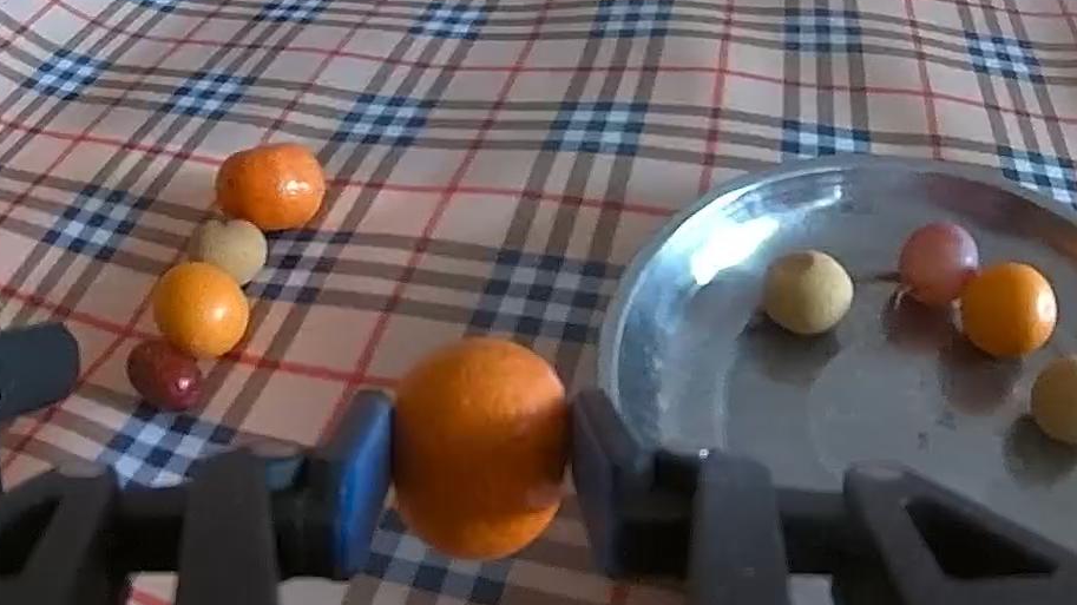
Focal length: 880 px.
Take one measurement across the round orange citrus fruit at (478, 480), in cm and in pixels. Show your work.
Actual span ≈ 3.8 cm
Edge pixels: (477, 560), (482, 336)
Apparent span = √((482 − 477)² + (560 − 336)²) = 224 px
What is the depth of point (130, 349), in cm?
30.9
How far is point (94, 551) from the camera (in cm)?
7.3
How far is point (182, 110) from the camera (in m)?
0.43
